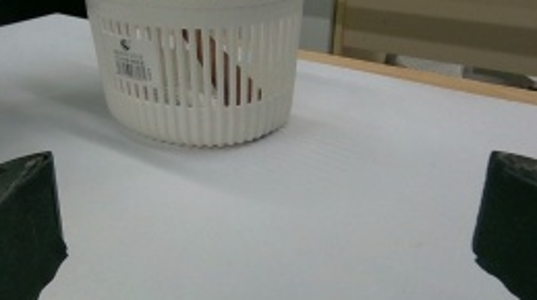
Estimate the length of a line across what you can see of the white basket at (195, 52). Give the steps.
True size ~ 14.0 cm
Edges: (96, 45), (301, 2)
Apparent size = sqrt((301 - 96)**2 + (45 - 2)**2) = 209 px
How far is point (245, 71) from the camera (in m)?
0.28
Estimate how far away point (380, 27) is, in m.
1.44
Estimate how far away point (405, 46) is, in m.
1.42
